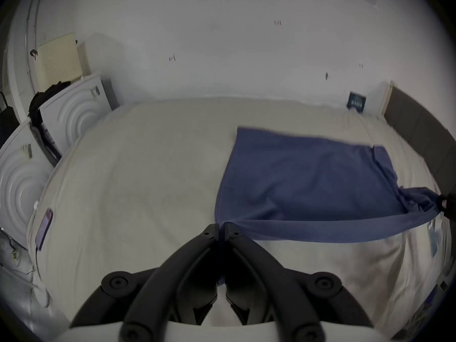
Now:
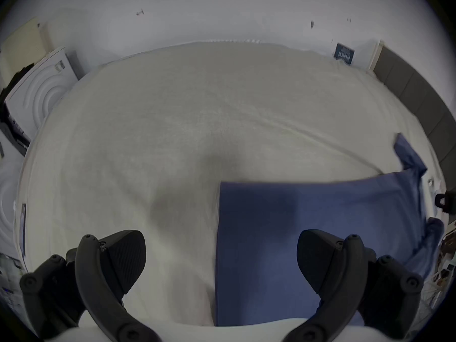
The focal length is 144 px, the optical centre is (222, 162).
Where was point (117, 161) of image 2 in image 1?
[163, 178]
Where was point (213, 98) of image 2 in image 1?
[234, 141]
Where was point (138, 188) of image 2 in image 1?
[179, 198]
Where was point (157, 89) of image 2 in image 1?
[191, 126]
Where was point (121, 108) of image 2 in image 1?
[161, 136]
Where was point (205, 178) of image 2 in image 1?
[224, 197]
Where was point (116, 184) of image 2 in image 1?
[162, 194]
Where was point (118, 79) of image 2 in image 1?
[154, 106]
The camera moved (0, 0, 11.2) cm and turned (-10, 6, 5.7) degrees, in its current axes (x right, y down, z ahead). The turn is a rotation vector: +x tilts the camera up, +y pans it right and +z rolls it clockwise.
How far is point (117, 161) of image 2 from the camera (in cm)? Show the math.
In image 1: (163, 178)
Lens distortion: too large to triangulate
Estimated depth ≈ 19.7 cm
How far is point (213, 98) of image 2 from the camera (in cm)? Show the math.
In image 1: (234, 141)
Lens distortion: too large to triangulate
Estimated depth ≈ 26.4 cm
